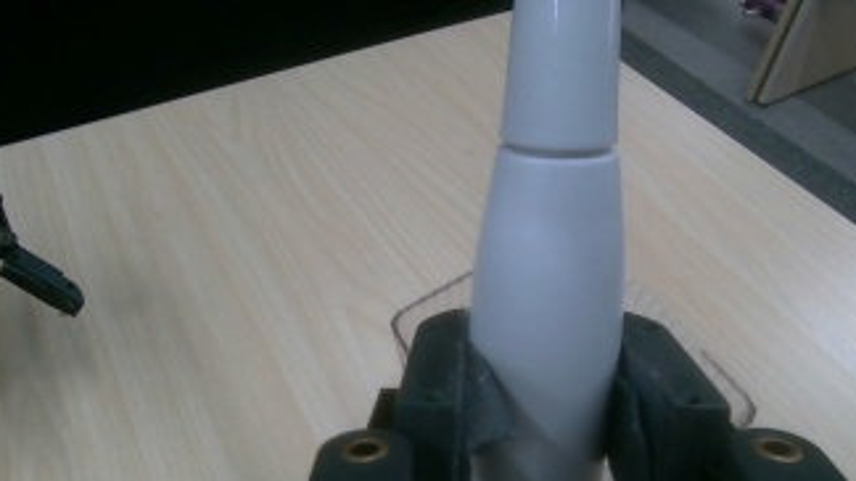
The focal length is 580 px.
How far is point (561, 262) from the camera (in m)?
0.080
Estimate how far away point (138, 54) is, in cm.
55.2
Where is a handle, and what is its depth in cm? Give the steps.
Location: (545, 284)
Endpoints: (471, 315), (621, 318)
Size in pixels = sqrt((621 - 471)**2 + (318 - 315)**2) = 150 px
True size ~ 2.3 cm
Depth = focal length * true size / size in pixels = 580 * 2.3 / 150 = 8.9 cm
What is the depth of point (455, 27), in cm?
58.9
